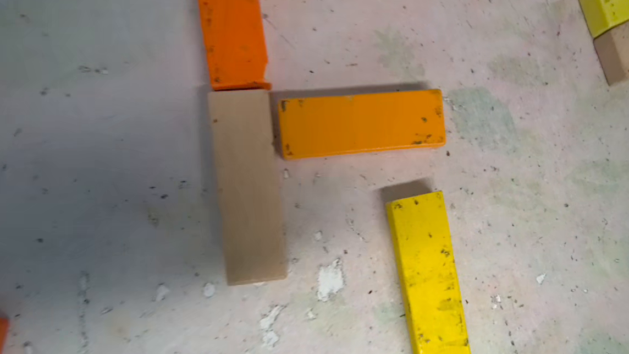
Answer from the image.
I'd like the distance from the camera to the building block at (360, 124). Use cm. 19.2 centimetres or so.
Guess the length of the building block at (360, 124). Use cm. Approximately 8.7 centimetres.
